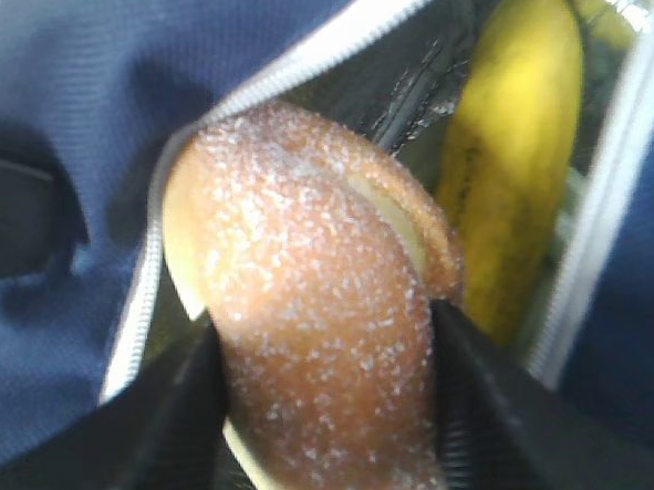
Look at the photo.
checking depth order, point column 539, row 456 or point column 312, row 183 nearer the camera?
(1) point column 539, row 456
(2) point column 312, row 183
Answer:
1
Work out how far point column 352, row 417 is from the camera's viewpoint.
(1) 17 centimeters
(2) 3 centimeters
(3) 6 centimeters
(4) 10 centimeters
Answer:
4
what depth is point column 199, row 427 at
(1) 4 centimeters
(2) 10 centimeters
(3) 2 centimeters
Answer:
2
